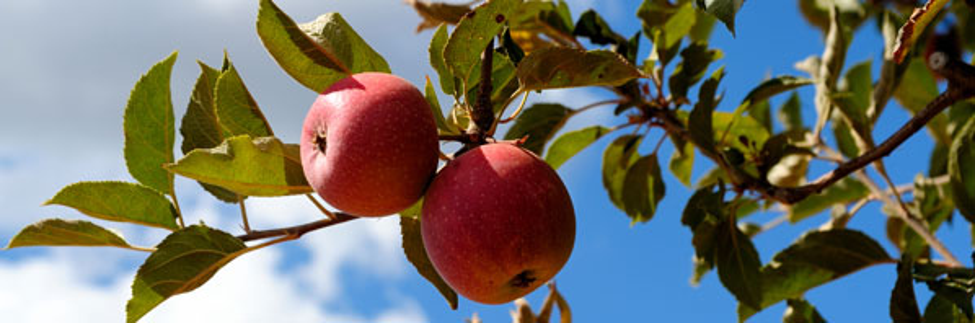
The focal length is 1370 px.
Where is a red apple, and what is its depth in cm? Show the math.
Location: (498, 222)
Edge pixels: (488, 302), (507, 144)
Size in the image = √((507 − 488)² + (302 − 144)²) = 159 px
Actual size ≈ 7.1 cm
Distance = focal length × actual size / size in the image = 1370 × 7.1 / 159 = 61.2 cm
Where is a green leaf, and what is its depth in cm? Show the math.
Location: (247, 167)
Edge pixels: (167, 165), (304, 173)
Size in the image = √((304 − 167)² + (173 − 165)²) = 137 px
Actual size ≈ 6.5 cm
Distance = focal length × actual size / size in the image = 1370 × 6.5 / 137 = 65.0 cm
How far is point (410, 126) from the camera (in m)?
0.614
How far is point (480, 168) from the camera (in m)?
0.615
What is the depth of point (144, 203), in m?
0.738
